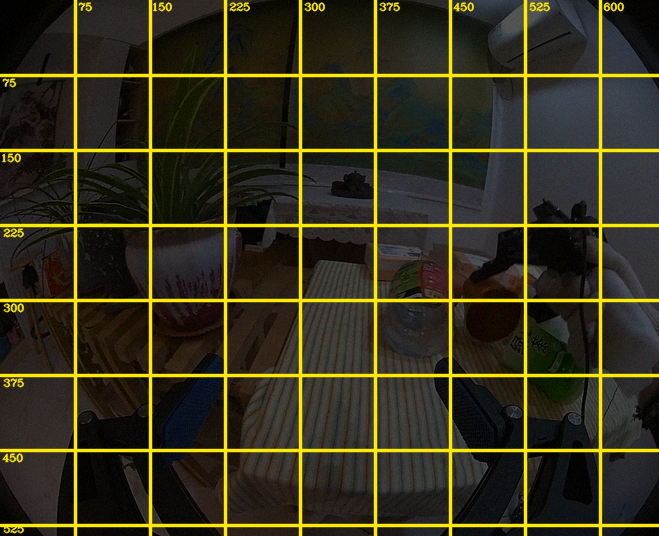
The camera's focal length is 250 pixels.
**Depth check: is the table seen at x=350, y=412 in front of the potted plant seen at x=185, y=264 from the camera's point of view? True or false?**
True.

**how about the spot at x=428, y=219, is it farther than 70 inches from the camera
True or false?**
False.

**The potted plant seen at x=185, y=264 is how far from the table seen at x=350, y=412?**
Just about 8.7 inches.

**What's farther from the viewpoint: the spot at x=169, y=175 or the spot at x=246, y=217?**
That's the spot at x=246, y=217.

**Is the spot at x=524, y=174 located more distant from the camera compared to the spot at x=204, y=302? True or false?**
True.

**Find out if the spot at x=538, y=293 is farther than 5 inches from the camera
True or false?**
True.

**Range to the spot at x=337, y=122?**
I'd say 58.3 inches.

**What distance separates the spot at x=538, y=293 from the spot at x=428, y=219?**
It comes to 34.2 inches.

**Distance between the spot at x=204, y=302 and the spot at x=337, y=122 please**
approx 64.6 inches

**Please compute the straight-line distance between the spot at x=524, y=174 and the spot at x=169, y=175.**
Roughly 69.0 inches.

